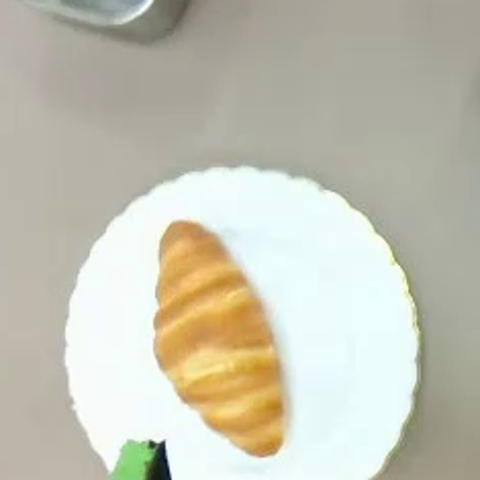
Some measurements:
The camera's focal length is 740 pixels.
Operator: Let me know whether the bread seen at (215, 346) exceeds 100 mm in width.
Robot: no
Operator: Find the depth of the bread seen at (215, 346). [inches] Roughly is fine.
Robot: about 16 in
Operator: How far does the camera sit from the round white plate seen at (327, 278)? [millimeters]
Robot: about 429 mm
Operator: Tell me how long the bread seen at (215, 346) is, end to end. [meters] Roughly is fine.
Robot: about 0.14 m
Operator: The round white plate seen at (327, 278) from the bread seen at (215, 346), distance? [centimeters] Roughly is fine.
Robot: about 8 cm
